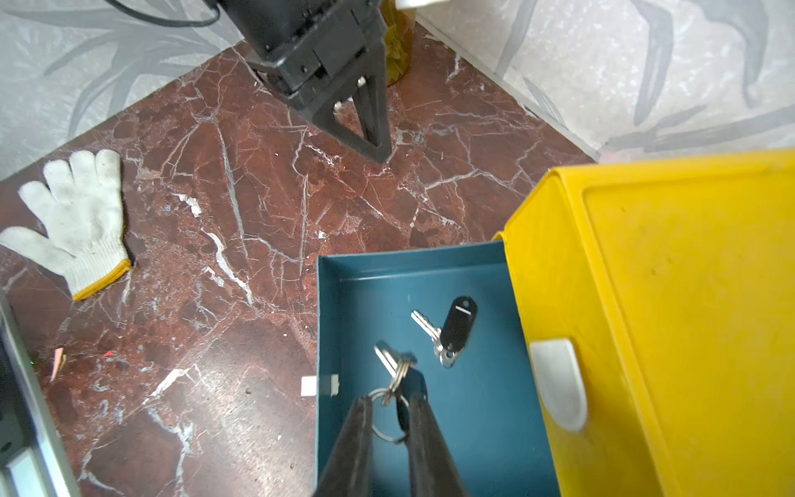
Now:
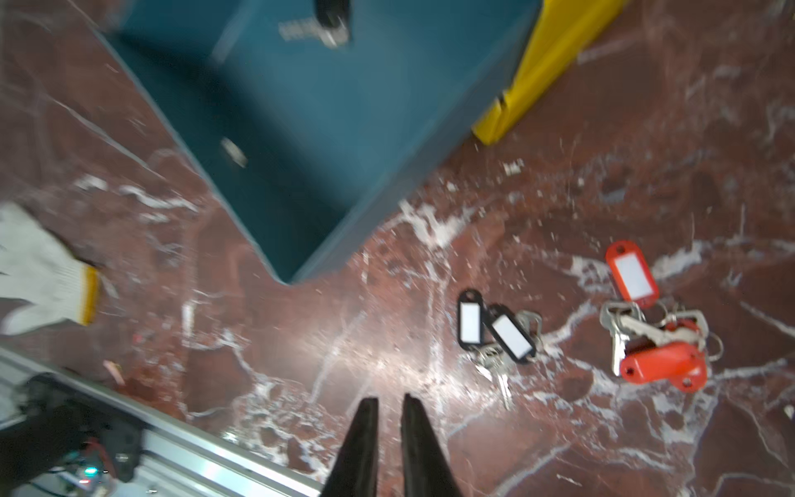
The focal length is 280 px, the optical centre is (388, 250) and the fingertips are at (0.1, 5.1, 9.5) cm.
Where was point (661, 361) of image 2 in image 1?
out of view
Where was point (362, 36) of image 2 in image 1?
[458, 370]
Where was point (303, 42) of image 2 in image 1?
[421, 333]
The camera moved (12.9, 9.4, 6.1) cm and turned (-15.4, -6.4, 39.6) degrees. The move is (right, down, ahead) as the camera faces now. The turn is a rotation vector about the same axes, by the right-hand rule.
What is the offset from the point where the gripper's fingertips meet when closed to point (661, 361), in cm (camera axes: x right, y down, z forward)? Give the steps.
Match in image 1: out of view, so can't triangulate
Depth ≈ 20.3 cm
Right of the camera ≈ 19.9 cm
Down from the camera ≈ 7.6 cm
Offset = (right, down, depth) - fingertips = (19.9, 7.6, 20.3) - (0.1, 5.1, 9.5) = (19.8, 2.5, 10.8) cm
Would closing now pinch that exact spot? no
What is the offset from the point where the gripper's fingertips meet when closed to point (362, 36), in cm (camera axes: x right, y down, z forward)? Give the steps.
Match in image 1: (458, 370)
Lens distortion: small, but non-square pixels can throw off triangulation
Depth ≈ 17.8 cm
Right of the camera ≈ -1.7 cm
Down from the camera ≈ -12.7 cm
Offset = (right, down, depth) - fingertips = (-1.7, -12.7, 17.8) - (0.1, 5.1, 9.5) = (-1.8, -17.8, 8.3) cm
Would closing now pinch that exact spot? no
